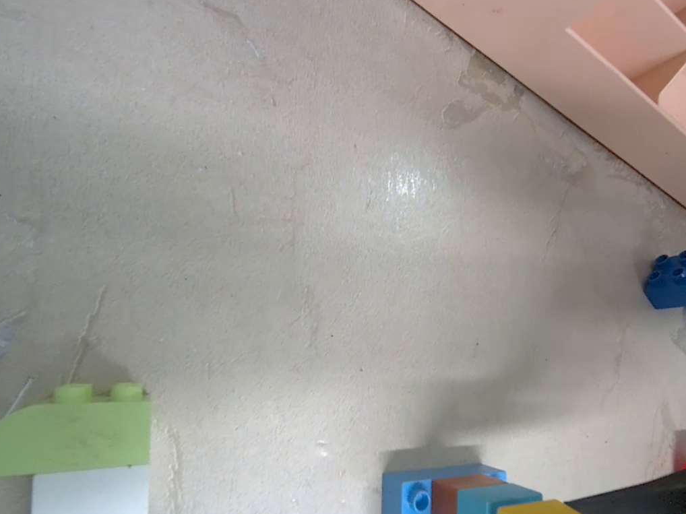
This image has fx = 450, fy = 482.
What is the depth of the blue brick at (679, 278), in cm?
29.4
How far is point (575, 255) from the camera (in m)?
0.293
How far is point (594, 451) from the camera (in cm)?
28.8
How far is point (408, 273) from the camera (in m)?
0.232
